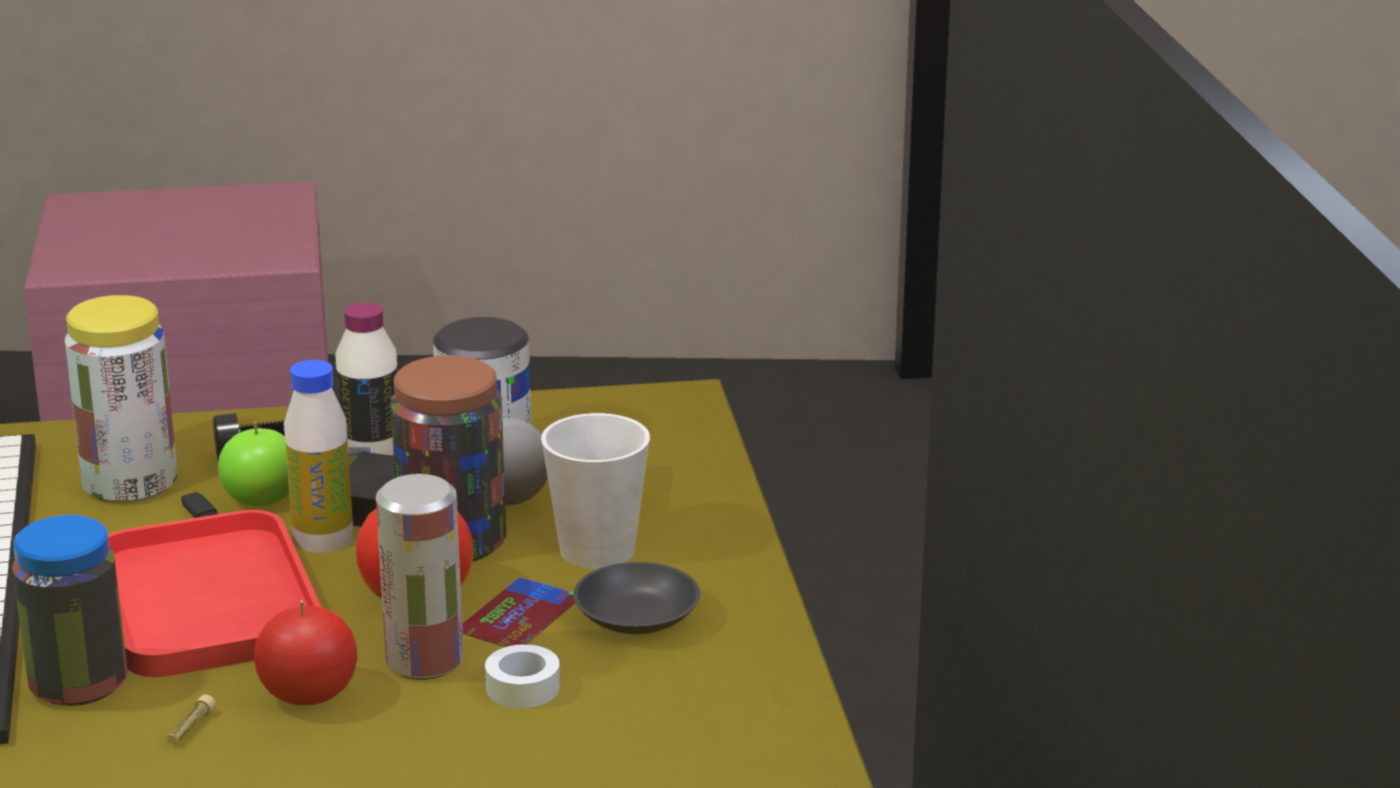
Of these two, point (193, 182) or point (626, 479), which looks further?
point (193, 182)

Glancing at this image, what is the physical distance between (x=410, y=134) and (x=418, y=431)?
2474 millimetres

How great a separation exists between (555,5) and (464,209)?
0.397 metres

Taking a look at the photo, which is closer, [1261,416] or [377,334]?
[1261,416]

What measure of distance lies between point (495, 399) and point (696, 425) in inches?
10.95

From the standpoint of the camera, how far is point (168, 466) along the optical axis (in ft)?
6.292

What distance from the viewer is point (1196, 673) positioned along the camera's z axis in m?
1.519

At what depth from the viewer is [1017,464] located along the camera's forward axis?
190.1cm

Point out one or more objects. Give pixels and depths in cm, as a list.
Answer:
- tray (204, 589): 178.8 cm
- can (420, 576): 164.6 cm

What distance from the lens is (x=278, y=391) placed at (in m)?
3.277

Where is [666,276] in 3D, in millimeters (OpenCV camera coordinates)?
(-58, -203, 4295)

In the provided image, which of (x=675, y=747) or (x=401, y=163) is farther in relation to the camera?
(x=401, y=163)

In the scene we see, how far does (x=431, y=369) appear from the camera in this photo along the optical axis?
71.19 inches

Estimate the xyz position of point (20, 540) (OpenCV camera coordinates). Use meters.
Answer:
(-0.444, 0.096, 1.623)

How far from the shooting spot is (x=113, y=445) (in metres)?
1.883

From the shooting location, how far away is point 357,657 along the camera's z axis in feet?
5.440

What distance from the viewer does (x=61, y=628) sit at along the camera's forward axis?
1622 mm

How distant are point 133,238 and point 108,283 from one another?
0.472 feet
